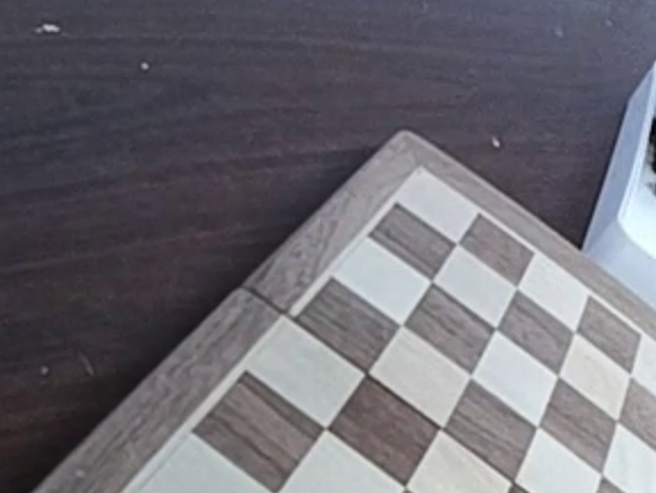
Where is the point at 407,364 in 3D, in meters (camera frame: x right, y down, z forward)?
(0.027, 0.040, 0.259)

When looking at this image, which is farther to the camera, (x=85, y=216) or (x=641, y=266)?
(x=641, y=266)

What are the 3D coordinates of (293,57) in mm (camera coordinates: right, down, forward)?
(-17, -105, 419)

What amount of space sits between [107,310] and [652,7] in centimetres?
75.3

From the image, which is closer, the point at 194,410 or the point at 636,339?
the point at 194,410

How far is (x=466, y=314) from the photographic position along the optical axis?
0.288 m

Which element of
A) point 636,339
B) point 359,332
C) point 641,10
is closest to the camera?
point 359,332

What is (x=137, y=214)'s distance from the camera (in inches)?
11.65

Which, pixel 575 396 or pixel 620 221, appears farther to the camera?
pixel 620 221

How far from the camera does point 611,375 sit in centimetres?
29.7

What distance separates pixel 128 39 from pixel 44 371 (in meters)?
0.208

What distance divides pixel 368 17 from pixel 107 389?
33.4cm

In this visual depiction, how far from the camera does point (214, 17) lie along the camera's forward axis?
42.4cm

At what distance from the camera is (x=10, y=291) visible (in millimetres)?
250

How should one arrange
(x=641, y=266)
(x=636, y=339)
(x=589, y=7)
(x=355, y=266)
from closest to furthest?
(x=355, y=266) < (x=636, y=339) < (x=641, y=266) < (x=589, y=7)

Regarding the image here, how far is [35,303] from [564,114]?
0.376 metres

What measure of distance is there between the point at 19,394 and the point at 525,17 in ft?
1.676

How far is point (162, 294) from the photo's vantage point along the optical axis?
10.76 inches

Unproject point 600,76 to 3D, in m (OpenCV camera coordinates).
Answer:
(0.216, -0.137, 0.576)

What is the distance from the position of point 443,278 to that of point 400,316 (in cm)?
3.2

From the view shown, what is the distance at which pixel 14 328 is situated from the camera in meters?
0.241

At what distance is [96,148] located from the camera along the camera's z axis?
12.36 inches

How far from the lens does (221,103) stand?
367 mm
